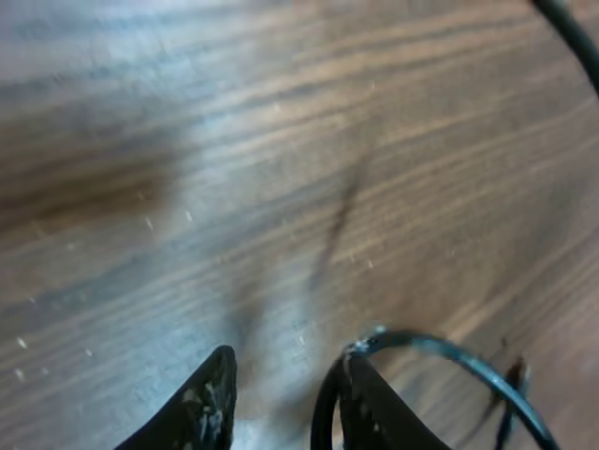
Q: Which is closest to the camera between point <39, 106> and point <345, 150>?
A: Closer: point <39, 106>
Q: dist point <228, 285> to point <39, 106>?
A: I'd say 8.3 centimetres.
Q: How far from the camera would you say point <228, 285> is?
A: 15.0 centimetres.
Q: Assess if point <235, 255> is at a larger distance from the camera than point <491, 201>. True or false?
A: False
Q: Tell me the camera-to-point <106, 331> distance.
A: It's about 13.6 centimetres away.
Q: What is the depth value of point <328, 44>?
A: Approximately 14.7 centimetres.
